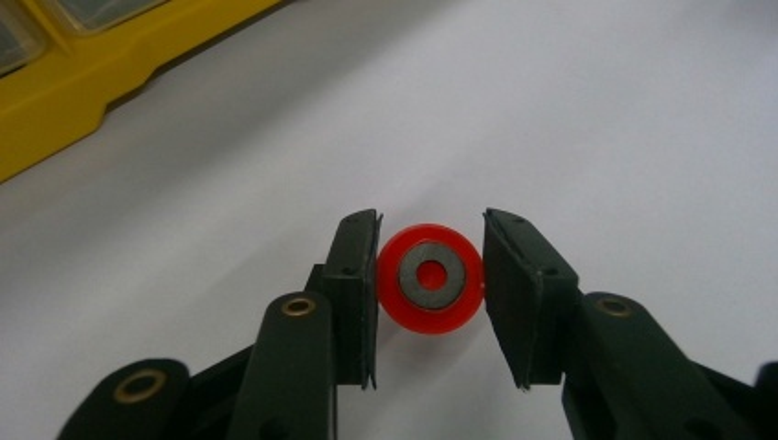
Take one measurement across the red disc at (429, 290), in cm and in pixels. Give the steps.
Physical span ≈ 2.5 cm
Opposite edges: (429, 224), (429, 332)
Span in pixels = 332 - 224 = 108 px
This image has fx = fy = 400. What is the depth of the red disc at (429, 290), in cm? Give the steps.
Depth = focal length × physical span / span in pixels = 400 × 2.5 / 108 = 9.3 cm
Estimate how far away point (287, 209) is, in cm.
14.5
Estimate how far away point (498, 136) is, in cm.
16.6
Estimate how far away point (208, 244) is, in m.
0.14
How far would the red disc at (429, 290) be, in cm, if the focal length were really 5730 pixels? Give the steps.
Depth = focal length × physical span / span in pixels = 5730 × 2.5 / 108 = 132.6 cm
